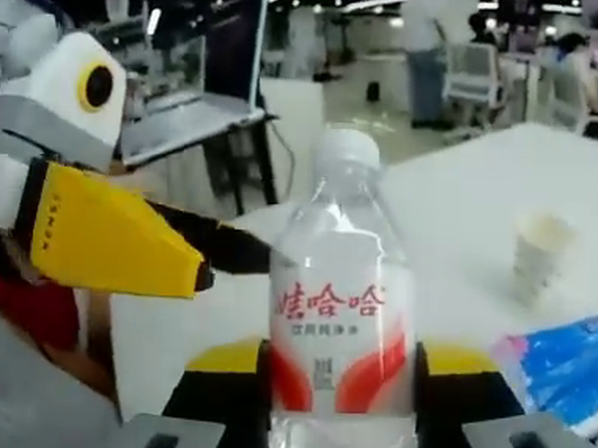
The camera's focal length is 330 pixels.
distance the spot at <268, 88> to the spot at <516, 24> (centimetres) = 256.3
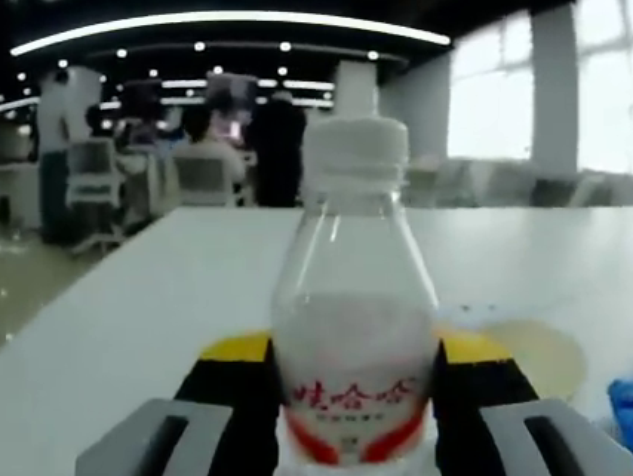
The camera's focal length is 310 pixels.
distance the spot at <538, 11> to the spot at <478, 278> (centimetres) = 349.0
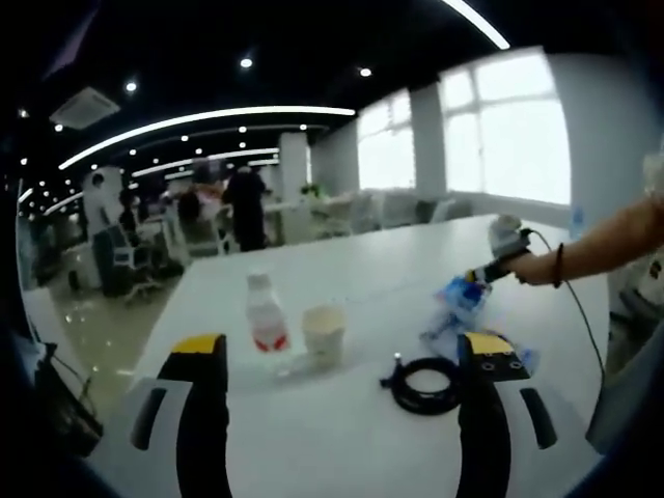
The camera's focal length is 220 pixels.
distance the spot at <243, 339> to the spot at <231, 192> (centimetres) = 231.0
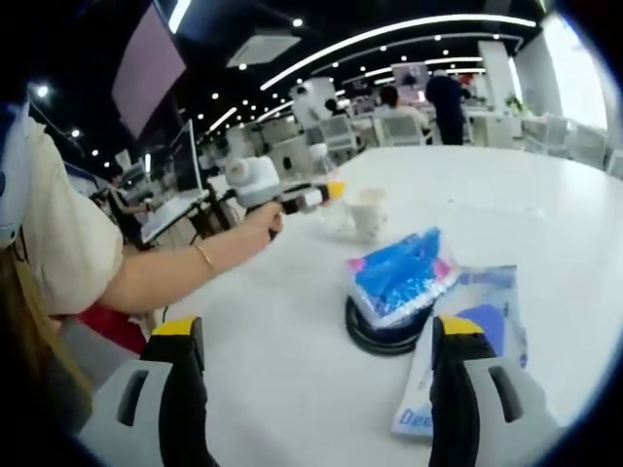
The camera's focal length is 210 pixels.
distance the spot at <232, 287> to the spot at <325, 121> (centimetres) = 274.5
